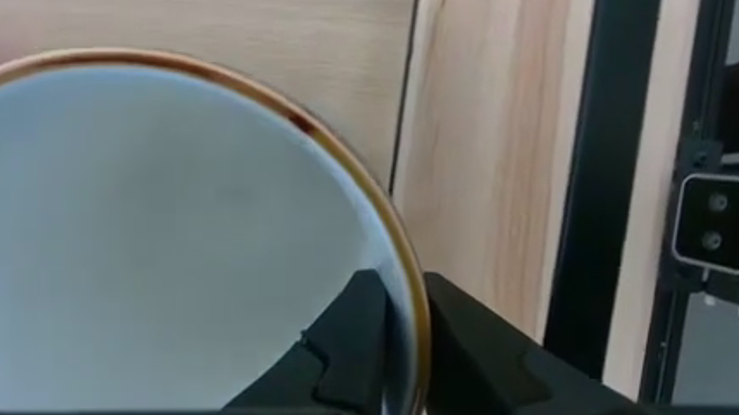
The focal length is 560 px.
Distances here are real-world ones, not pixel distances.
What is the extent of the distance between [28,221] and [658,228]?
11.61 inches

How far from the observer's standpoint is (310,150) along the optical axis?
9.2cm

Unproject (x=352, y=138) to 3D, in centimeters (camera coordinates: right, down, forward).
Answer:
(-0.7, -2.7, 21.8)

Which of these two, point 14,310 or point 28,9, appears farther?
point 28,9

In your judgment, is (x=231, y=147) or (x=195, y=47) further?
(x=195, y=47)

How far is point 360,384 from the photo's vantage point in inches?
2.48

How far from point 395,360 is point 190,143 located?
0.163 feet

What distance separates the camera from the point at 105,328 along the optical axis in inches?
4.23

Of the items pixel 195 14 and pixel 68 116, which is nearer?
pixel 68 116

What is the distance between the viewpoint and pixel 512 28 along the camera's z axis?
0.270 meters

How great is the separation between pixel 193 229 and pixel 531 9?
0.225m

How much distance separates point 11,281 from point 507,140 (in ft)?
0.741

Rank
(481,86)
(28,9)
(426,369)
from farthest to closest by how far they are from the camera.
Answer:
(481,86), (28,9), (426,369)

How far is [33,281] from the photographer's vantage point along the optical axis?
0.102m

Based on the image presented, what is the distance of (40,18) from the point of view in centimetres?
19.0

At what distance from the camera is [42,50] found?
0.191m

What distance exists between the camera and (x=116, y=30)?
19.5 cm

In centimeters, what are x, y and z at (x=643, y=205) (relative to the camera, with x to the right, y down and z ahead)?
(14.3, -0.1, 29.7)

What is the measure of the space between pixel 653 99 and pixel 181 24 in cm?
23.4

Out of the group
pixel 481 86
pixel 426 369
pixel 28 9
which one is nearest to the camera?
pixel 426 369

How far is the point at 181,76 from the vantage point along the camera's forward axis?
0.276 feet

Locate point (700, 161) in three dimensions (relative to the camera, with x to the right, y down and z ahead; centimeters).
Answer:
(17.1, -2.4, 29.3)

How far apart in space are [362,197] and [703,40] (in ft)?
0.930
